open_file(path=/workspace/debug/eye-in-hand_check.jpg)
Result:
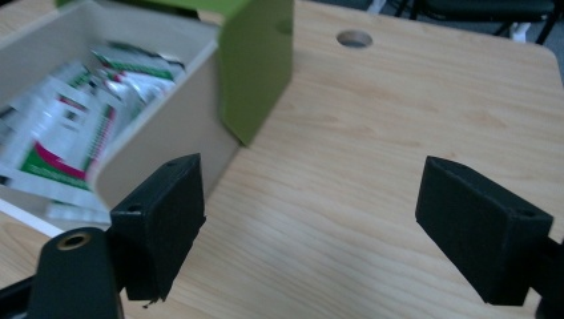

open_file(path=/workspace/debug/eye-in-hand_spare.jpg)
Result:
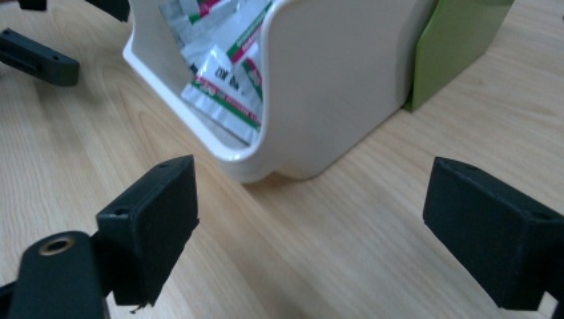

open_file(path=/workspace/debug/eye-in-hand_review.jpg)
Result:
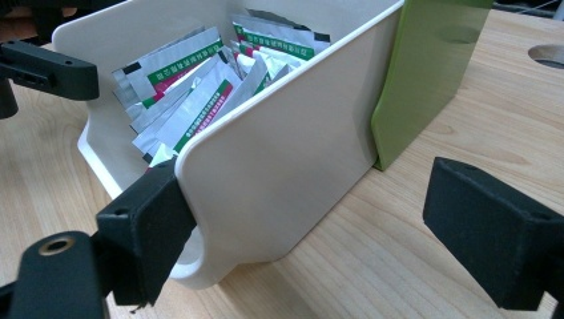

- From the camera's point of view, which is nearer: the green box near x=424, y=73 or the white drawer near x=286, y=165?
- The white drawer.
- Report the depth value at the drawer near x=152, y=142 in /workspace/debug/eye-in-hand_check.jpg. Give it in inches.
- 6.2 inches.
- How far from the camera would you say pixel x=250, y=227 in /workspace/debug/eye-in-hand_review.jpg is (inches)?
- 4.5 inches.
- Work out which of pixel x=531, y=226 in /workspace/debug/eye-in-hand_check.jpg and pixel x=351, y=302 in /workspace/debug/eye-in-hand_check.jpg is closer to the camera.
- Pixel x=531, y=226 in /workspace/debug/eye-in-hand_check.jpg.
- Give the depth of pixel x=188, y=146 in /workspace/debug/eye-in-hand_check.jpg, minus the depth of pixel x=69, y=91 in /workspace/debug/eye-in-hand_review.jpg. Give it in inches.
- 1.5 inches.
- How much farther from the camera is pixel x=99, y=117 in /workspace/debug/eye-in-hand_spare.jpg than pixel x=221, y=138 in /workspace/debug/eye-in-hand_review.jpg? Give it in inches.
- 5.9 inches.
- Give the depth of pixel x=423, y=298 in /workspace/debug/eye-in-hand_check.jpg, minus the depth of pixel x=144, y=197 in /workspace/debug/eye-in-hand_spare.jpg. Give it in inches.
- 5.1 inches.
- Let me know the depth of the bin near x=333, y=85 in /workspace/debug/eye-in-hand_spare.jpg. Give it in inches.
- 5.1 inches.
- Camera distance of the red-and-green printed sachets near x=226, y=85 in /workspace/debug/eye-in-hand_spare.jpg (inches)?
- 6.2 inches.
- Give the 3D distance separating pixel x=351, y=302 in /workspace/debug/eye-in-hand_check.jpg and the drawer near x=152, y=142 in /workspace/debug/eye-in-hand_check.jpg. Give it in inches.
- 6.5 inches.
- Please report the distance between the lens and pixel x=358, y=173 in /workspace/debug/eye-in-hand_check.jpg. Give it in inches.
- 10.3 inches.
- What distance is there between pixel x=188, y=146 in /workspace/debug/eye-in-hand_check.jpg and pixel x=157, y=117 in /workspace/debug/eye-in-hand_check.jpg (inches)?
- 1.6 inches.
